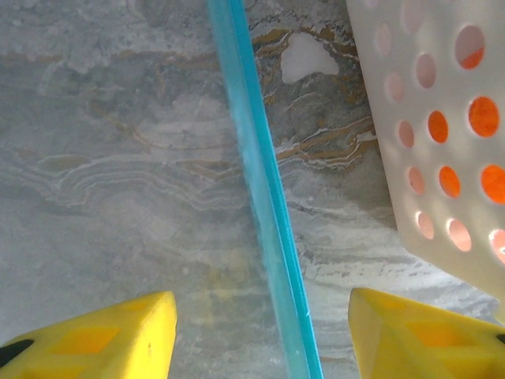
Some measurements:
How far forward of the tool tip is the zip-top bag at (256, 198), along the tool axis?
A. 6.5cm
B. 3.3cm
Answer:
B
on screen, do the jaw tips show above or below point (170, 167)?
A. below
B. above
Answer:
A
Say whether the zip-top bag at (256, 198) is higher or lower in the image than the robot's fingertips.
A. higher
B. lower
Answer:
A
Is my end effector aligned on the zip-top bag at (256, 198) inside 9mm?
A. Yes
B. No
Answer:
B
